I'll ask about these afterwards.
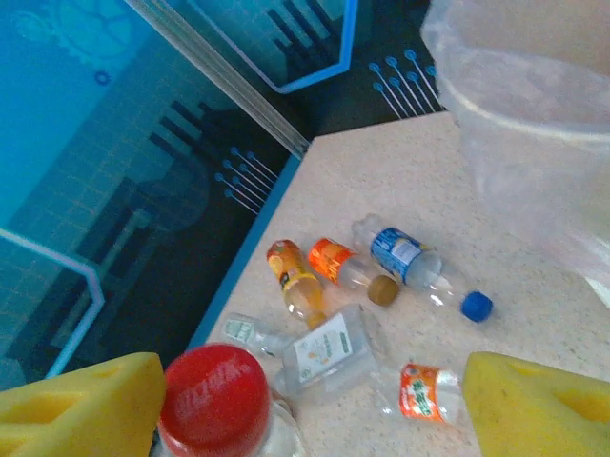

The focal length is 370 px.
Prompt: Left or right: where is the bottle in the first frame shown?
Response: Right

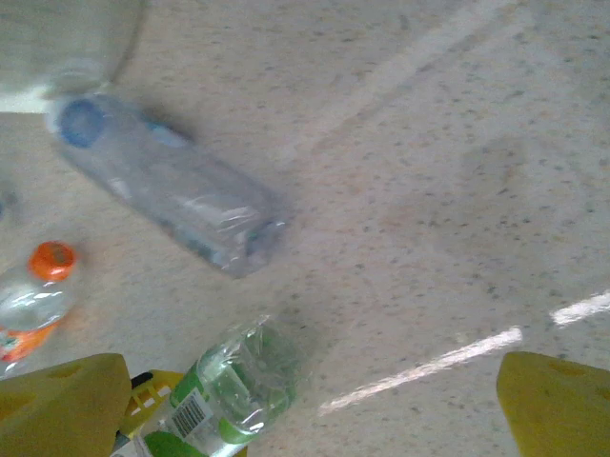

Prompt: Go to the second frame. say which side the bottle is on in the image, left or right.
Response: Left

